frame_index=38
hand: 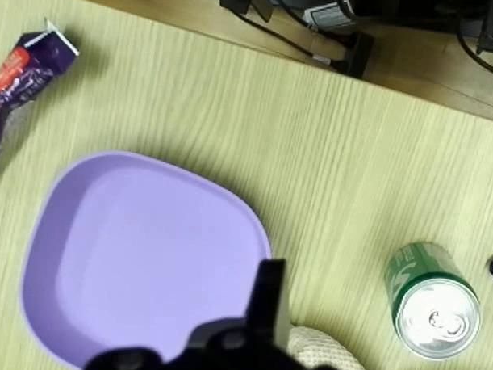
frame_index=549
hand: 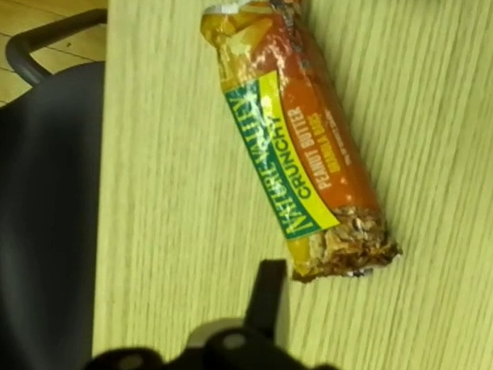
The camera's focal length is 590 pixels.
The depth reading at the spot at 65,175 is 62.5 centimeters.
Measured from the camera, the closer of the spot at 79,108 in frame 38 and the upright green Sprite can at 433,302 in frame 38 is the upright green Sprite can at 433,302 in frame 38.
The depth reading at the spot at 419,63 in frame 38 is 111.8 centimeters.
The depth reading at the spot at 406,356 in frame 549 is 27.0 centimeters.
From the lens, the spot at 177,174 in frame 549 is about 28.2 centimeters away.
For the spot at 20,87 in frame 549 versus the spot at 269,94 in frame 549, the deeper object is the spot at 20,87 in frame 549.
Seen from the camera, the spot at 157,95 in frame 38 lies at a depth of 48.2 centimeters.
